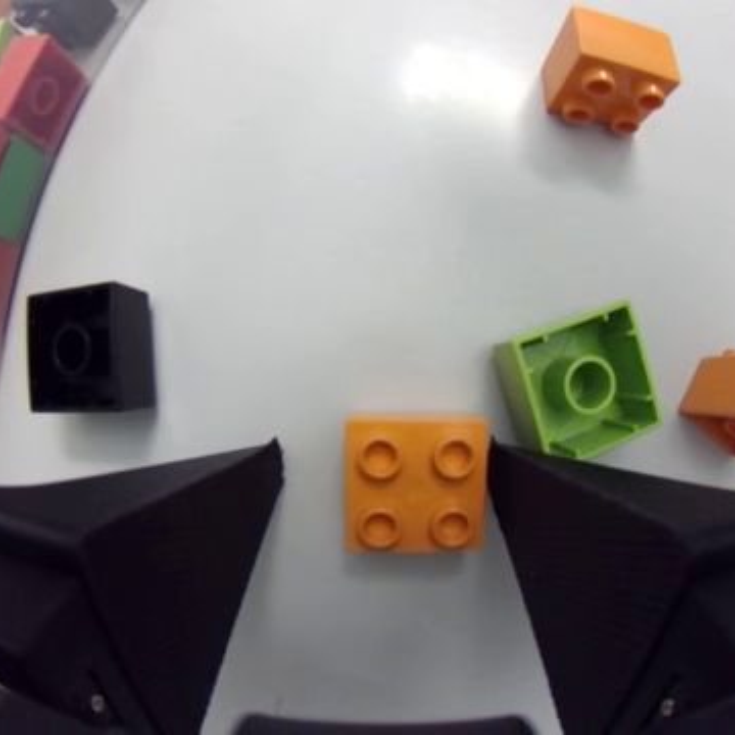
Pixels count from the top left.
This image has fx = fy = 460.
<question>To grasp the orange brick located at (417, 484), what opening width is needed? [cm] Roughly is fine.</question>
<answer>It measures about 3 cm.</answer>
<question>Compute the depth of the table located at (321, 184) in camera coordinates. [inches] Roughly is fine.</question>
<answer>5 in.</answer>
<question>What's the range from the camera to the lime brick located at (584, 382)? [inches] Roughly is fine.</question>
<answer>About 4 in.</answer>
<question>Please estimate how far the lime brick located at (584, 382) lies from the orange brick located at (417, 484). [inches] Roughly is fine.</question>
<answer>It's about 2 in.</answer>
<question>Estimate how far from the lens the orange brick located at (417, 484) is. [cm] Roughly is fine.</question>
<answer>The orange brick located at (417, 484) sits about 10 cm away.</answer>
